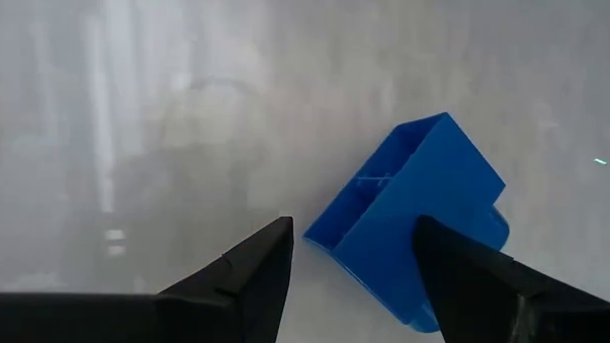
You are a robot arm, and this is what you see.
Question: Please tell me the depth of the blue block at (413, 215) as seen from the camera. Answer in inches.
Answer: About 4 inches

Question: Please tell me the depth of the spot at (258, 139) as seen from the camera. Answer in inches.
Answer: About 5 inches

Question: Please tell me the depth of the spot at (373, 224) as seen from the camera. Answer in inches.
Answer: About 4 inches

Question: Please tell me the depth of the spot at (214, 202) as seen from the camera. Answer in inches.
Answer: About 4 inches

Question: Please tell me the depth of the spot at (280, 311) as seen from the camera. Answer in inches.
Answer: About 4 inches

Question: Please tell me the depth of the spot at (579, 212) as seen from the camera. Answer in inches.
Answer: About 7 inches

